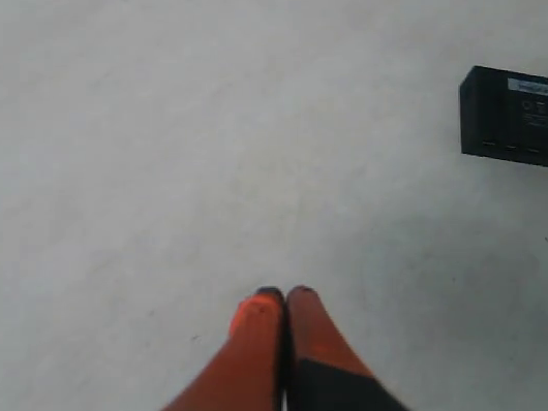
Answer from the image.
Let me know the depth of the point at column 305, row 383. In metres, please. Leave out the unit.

0.081

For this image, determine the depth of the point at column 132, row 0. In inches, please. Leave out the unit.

13.6

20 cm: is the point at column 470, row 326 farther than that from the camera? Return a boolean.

True

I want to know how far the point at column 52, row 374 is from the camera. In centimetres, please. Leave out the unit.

23.9

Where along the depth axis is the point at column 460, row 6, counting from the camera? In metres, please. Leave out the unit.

0.372

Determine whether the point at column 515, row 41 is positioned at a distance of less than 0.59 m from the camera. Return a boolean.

True

